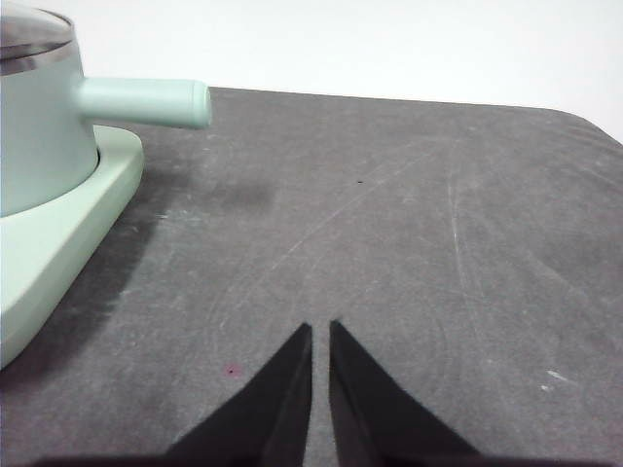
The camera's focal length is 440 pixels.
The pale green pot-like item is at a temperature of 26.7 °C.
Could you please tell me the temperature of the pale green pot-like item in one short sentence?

The pale green pot-like item is at 26.7 °C.

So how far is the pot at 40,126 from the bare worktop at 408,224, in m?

0.287 m

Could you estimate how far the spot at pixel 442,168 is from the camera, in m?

0.503 m

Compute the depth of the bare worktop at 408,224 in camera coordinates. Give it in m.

0.398 m

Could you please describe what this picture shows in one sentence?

A pale green pot-like appliance with a handle and a lid sits on a matching base at the left of a worn dark grey surface, with the dark tips of a gripper at the bottom edge.

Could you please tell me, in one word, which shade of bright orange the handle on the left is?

Green

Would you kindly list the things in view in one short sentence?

There is a pale green pot-like appliance with a lid, handle and base, a scuffed grey surface, and dark gripper tips.

